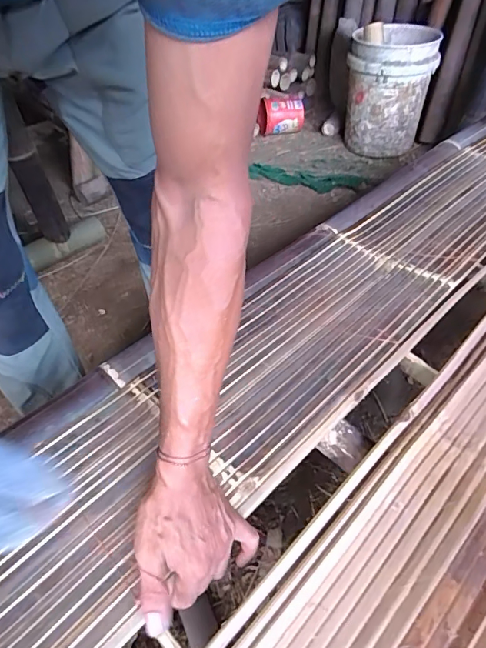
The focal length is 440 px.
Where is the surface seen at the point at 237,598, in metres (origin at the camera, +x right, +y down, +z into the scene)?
(-0.009, 0.432, 0.690)

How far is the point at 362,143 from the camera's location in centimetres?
160.8

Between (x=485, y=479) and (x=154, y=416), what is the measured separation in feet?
1.161

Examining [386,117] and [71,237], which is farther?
[386,117]

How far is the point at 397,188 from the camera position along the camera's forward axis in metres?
0.827

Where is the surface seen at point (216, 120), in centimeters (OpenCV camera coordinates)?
(-1.5, -11.8, 25.4)

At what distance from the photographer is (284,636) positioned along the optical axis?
356mm

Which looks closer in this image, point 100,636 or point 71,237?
point 100,636

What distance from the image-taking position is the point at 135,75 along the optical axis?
0.507 m

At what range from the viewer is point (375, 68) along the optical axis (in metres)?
1.410

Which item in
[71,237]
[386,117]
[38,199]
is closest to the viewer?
[38,199]

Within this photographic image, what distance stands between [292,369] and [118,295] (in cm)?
76.3

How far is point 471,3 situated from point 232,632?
1803 millimetres

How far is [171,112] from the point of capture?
0.252 metres

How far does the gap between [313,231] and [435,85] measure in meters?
1.207

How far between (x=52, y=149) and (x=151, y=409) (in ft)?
5.464

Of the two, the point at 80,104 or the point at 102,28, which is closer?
the point at 102,28

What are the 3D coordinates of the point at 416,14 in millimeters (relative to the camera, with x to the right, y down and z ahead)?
(627, -1120, 1583)

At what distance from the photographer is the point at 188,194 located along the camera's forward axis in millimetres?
293

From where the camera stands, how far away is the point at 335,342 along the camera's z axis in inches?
22.52

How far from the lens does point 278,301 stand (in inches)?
24.94

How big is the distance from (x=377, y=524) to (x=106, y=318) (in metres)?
0.879

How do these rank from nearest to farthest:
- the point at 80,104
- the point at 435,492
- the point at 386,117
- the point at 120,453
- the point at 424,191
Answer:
1. the point at 435,492
2. the point at 120,453
3. the point at 80,104
4. the point at 424,191
5. the point at 386,117
